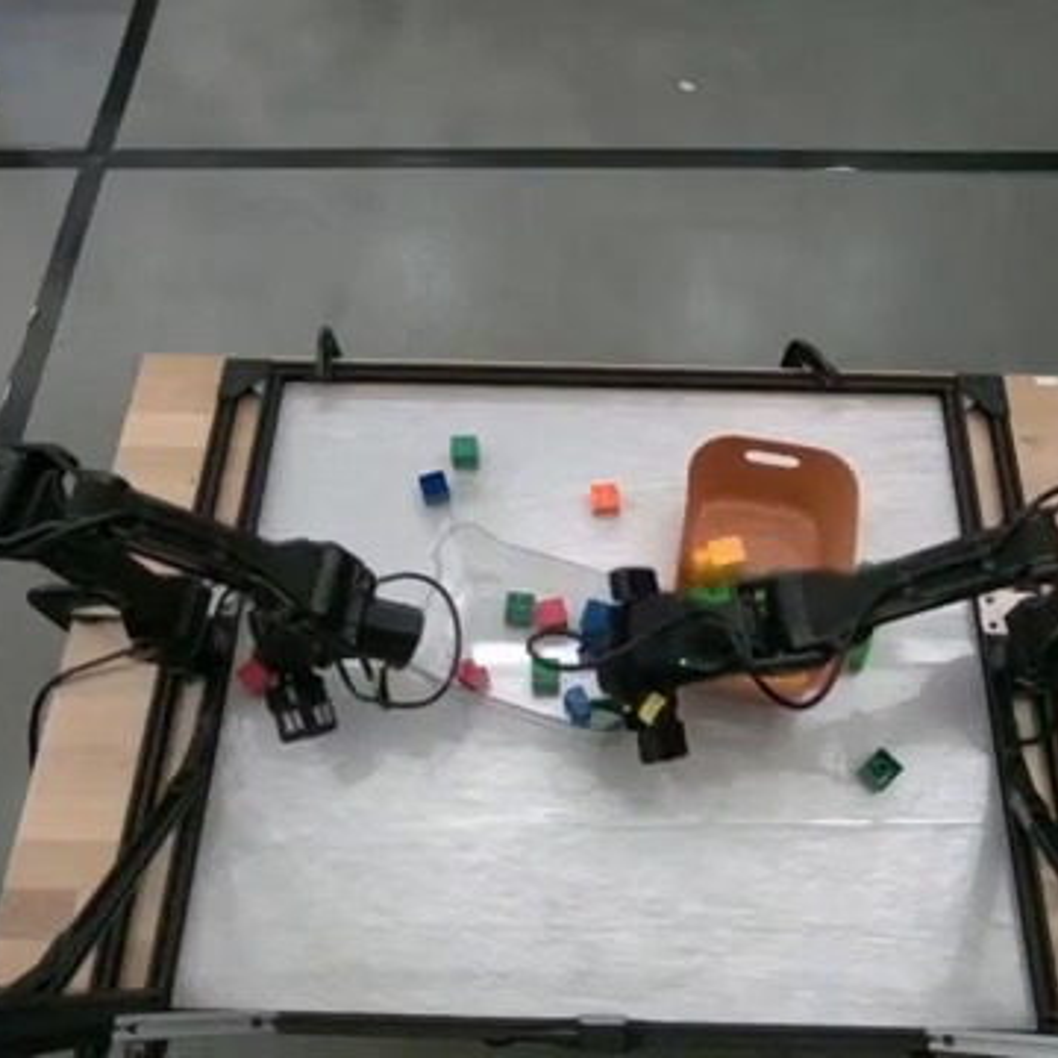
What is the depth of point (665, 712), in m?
0.863
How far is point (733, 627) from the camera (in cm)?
75.2
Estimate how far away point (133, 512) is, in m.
0.698
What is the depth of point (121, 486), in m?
0.696
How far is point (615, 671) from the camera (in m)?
0.801
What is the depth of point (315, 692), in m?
0.927
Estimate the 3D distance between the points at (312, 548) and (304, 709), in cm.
20.5
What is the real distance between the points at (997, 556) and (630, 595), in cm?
32.2
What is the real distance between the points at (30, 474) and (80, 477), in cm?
4.6
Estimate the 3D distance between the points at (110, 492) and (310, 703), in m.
0.305
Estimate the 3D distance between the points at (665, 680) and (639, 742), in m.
0.068
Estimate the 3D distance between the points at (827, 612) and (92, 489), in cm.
56.3
